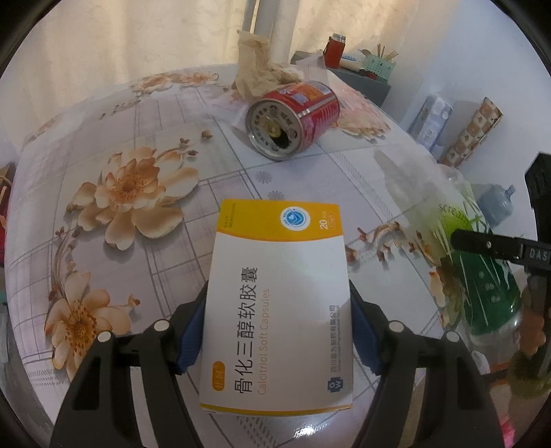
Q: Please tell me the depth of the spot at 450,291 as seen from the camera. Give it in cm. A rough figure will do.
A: approximately 16 cm
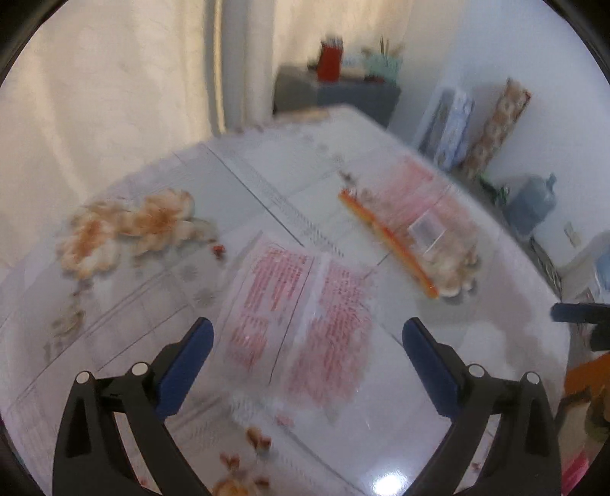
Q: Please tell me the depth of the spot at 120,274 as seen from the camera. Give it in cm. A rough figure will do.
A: approximately 15 cm
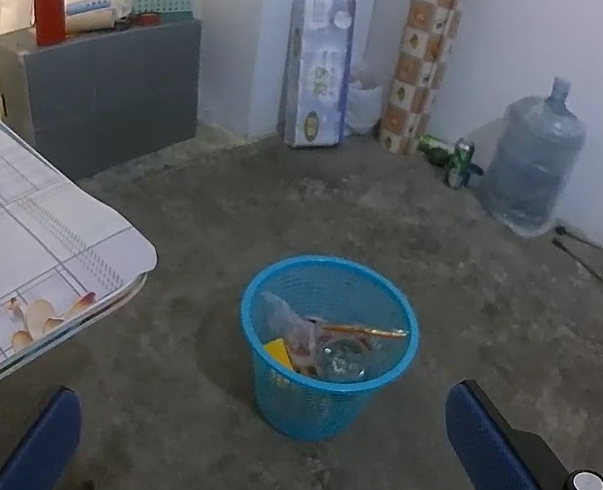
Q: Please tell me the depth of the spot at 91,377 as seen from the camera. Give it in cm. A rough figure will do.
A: approximately 68 cm
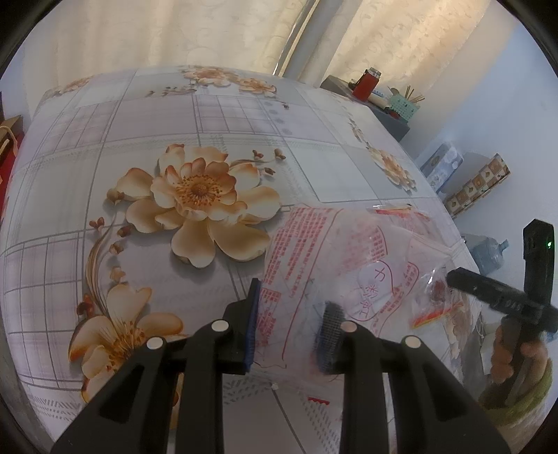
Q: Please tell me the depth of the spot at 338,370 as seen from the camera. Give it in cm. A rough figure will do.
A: approximately 7 cm
